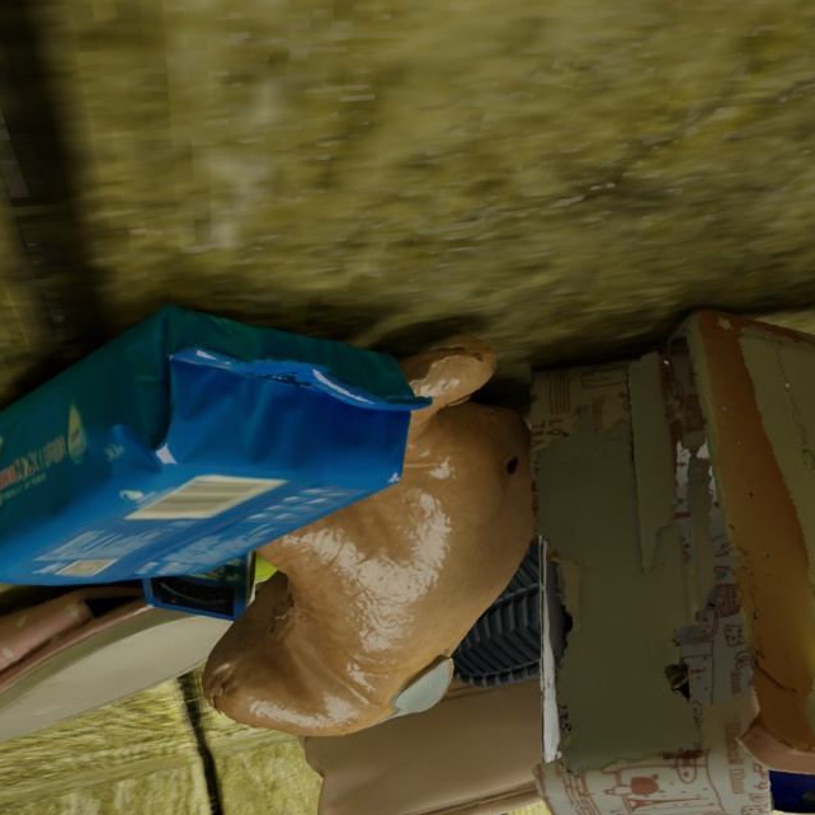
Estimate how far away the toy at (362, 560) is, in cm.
47.6
